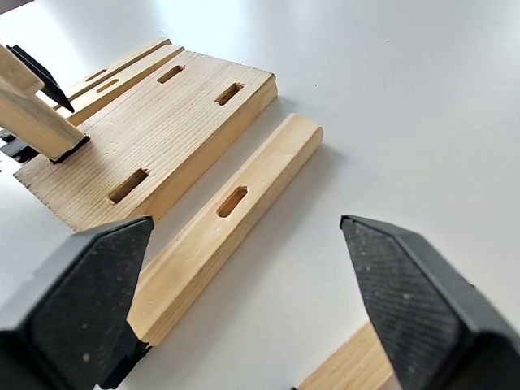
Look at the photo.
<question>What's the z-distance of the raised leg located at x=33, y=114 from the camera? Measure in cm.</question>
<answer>Around 19.6 cm.</answer>
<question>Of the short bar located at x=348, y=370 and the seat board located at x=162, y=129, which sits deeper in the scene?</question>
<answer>The more distant is the seat board.</answer>
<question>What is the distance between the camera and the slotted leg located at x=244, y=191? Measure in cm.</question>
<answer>18.8 cm.</answer>
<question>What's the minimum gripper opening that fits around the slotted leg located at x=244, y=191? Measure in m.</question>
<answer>0.037 m wide.</answer>
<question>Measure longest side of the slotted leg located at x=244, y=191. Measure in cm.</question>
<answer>close to 19.8 cm</answer>
